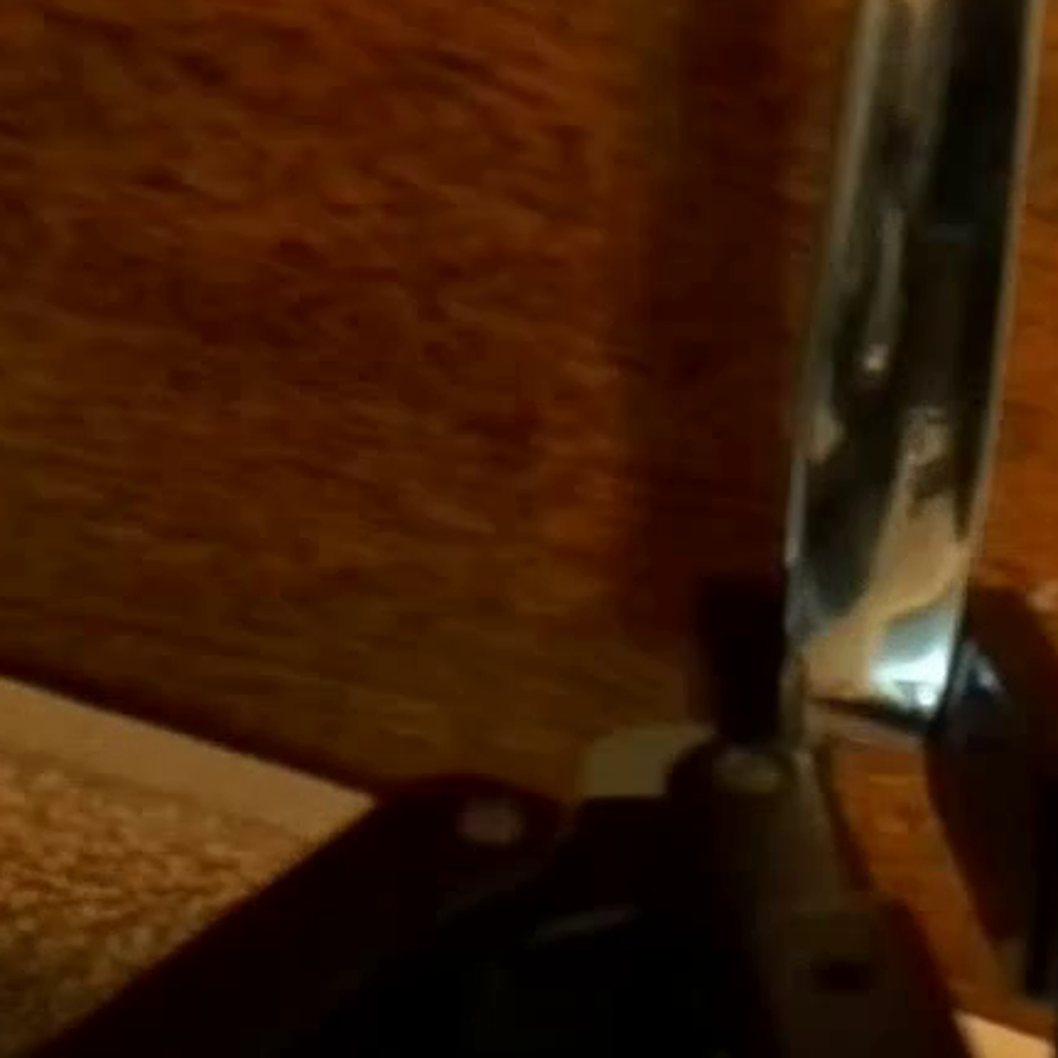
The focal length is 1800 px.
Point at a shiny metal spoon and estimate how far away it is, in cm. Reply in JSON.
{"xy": [902, 347], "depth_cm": 14.5}
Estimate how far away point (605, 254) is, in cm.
16.4
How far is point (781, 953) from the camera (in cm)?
10.0
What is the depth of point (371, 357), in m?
0.165
